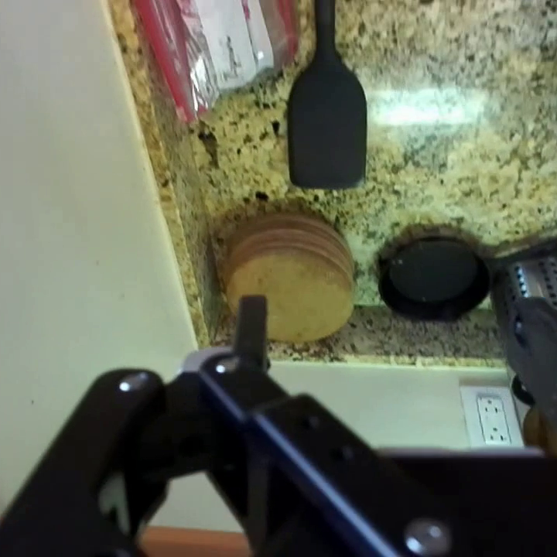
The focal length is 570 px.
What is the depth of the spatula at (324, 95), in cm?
65.2
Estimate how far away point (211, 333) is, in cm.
82.4
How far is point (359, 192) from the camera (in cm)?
75.6
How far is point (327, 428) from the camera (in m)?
0.094
